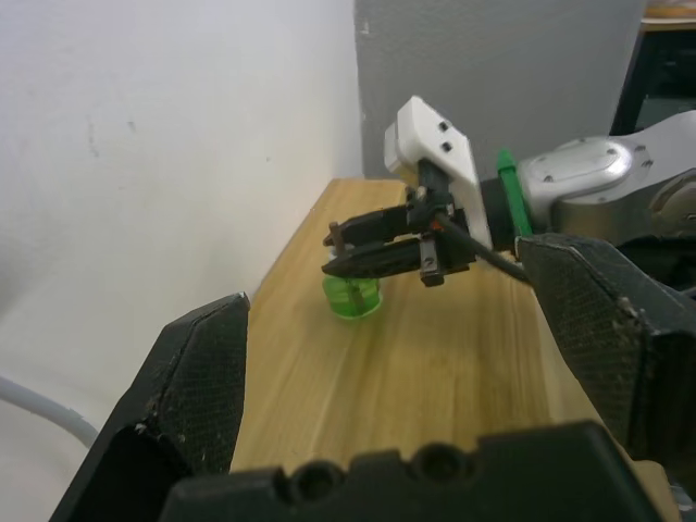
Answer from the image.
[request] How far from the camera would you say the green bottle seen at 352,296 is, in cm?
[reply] around 32.4 centimetres
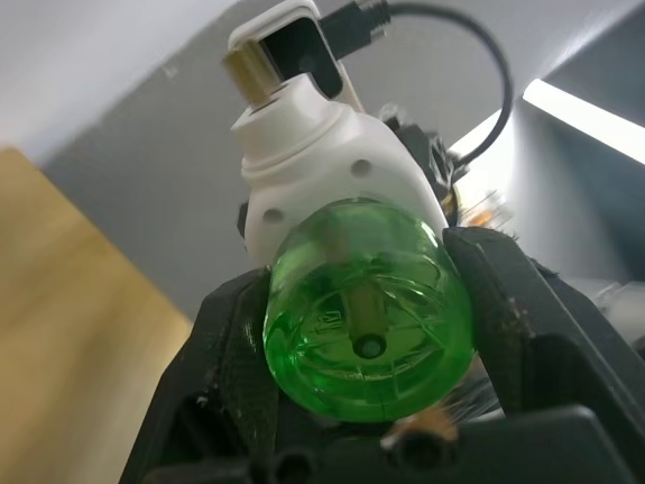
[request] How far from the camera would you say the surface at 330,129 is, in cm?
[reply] around 11.0 centimetres
